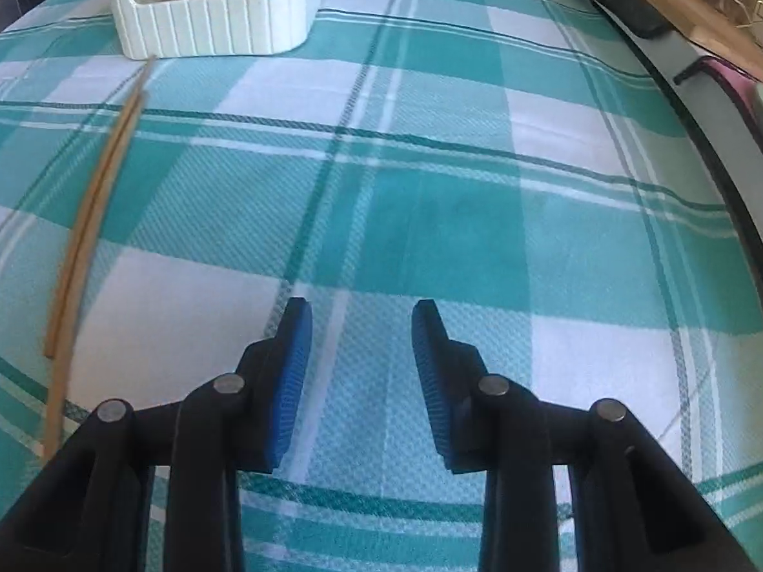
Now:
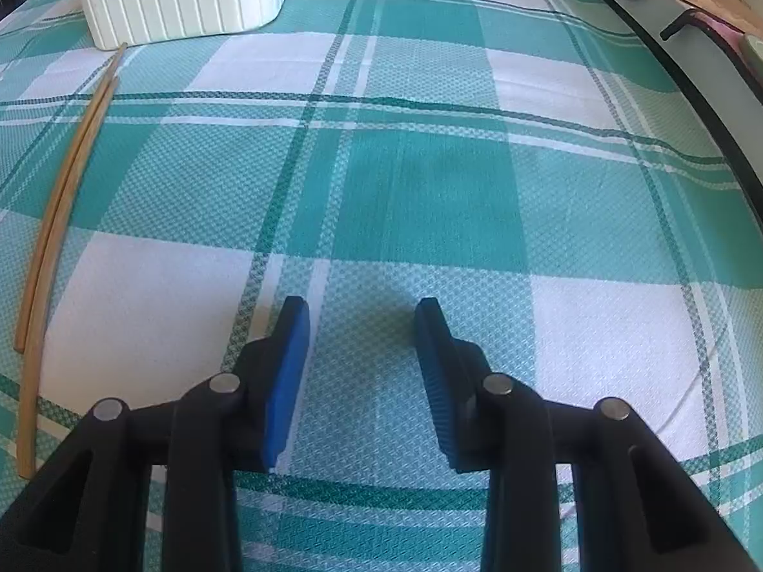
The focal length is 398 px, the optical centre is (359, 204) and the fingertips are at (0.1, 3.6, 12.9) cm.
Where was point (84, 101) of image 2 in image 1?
[113, 112]
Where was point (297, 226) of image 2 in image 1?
[322, 258]
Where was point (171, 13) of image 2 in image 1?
[202, 31]
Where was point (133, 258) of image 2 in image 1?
[164, 276]
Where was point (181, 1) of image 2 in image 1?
[213, 20]
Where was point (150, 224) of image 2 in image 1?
[181, 244]
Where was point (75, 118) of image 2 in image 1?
[104, 129]
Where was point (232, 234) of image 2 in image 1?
[260, 260]
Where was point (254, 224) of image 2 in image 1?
[281, 252]
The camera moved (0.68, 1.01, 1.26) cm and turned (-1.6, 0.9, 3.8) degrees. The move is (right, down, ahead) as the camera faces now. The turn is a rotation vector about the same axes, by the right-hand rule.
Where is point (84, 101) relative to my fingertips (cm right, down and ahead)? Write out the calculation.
Same point in image 1: (113, 112)
Lens distortion: too large to triangulate
Depth ≈ 20.9 cm
Right of the camera ≈ -18.1 cm
Down from the camera ≈ -6.7 cm
Offset = (right, down, depth) − fingertips = (-18.1, -6.7, 20.9) − (0.1, 3.6, 12.9) = (-18.2, -10.3, 8.0) cm
Between the fingers? no
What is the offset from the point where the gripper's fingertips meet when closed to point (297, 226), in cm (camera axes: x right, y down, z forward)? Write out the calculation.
Same point in image 1: (322, 258)
Lens distortion: small
Corrected for the turn = (322, 258) rotated by (1.6, -0.9, -3.8) degrees = (319, 249)
Parallax in y = 249 − 226 = 23 px
Pixels from centre = 249 − 204 = 45 px
Depth = (focal length × move down − pixels from centre × move ahead) / parallax = (398 × 1.01 − 45 × 1.26) / 23 = (401.98 − 56.7) / 23 = 345.28 / 23 = 15.0 cm
Right of the camera = (x − centre x) × depth / focal length = (297 − 359) × 15.0 / 398 = -2.3 cm
Down from the camera = (y − centre y) × depth / focal length = (226 − 204) × 15.0 / 398 = 0.8 cm
Offset = (right, down, depth) − fingertips = (-2.3, 0.8, 15.0) − (0.1, 3.6, 12.9) = (-2.4, -2.8, 2.1) cm
Between the fingers? no
